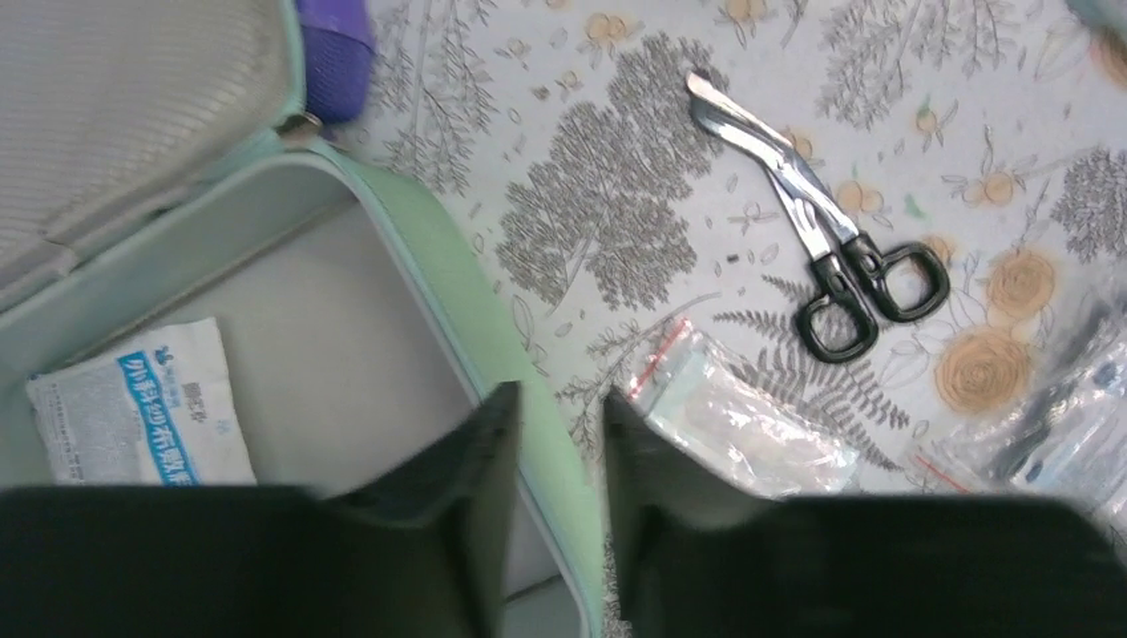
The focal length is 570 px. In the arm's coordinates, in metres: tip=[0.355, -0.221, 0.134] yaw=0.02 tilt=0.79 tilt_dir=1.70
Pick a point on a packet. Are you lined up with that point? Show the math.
Packet: pixel (134, 411)
Where the gripper would land, going straight down: (589, 343)
Offset right in the image ~ -0.201 m
Offset up in the image ~ -0.028 m
Image right, in the arm's axes = (cos(yaw), sin(yaw)) = (cos(0.02), sin(0.02)) = (1.000, 0.020)
Image up, in the arm's axes = (-sin(yaw), cos(yaw)) = (-0.020, 1.000)
Move = offset right * image right + offset up * image up = -0.201 * (1.000, 0.020) + (-0.028) * (-0.020, 1.000) = (-0.200, -0.032) m
New position = tip + move = (0.355, -0.221) + (-0.200, -0.032) = (0.155, -0.253) m
Length of the move = sqrt((-0.200)**2 + (-0.032)**2) = 0.203 m
Lined up (within 0.02 m)? 0.203 >= 0.02, so no
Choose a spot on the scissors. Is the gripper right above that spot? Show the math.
Scissors: pixel (811, 206)
Where the gripper would land, going straight down: (589, 343)
Offset right in the image ~ 0.097 m
Offset up in the image ~ 0.062 m
Image right, in the arm's axes = (cos(yaw), sin(yaw)) = (cos(0.02), sin(0.02)) = (1.000, 0.020)
Image up, in the arm's axes = (-sin(yaw), cos(yaw)) = (-0.020, 1.000)
Move = offset right * image right + offset up * image up = 0.097 * (1.000, 0.020) + 0.062 * (-0.020, 1.000) = (0.096, 0.064) m
New position = tip + move = (0.355, -0.221) + (0.096, 0.064) = (0.451, -0.157) m
Length of the move = sqrt(0.096**2 + 0.064**2) = 0.115 m
Lined up (within 0.02 m)? 0.115 >= 0.02, so no
